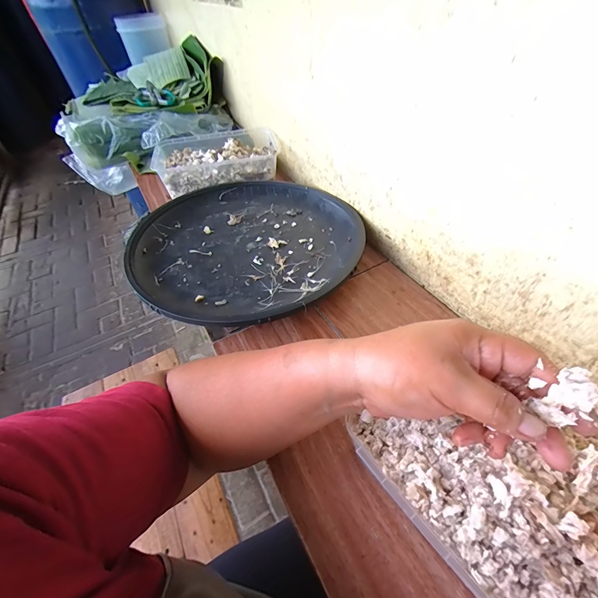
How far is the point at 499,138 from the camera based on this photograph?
298mm

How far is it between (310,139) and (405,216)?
267 millimetres

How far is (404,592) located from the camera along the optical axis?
0.246 metres

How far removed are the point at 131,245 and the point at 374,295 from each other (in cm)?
38.3

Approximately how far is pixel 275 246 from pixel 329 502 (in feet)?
1.192

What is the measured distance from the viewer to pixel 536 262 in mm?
313

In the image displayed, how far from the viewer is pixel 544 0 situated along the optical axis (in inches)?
9.09

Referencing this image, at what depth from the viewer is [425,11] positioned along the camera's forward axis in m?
0.309

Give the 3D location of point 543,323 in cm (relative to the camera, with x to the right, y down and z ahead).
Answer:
(26.2, 2.6, 33.3)

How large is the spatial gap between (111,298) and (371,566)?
1628 millimetres

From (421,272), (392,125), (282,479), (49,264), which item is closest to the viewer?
(282,479)

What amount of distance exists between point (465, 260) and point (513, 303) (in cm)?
7.3

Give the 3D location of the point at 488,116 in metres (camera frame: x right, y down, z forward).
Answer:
(0.182, -0.175, 0.297)

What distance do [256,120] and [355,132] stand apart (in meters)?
0.393

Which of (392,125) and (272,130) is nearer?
(392,125)

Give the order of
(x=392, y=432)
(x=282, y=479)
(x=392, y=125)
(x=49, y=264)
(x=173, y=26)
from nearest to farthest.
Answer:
(x=392, y=432) < (x=282, y=479) < (x=392, y=125) < (x=173, y=26) < (x=49, y=264)

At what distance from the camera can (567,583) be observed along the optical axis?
183 millimetres

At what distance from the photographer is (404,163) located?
1.360 feet

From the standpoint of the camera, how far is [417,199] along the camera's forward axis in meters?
0.417

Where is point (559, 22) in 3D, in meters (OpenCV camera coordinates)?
(0.192, -0.204, 0.229)

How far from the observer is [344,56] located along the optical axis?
1.411 ft

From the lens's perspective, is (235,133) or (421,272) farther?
(235,133)

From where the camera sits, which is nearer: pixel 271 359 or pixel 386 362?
pixel 386 362
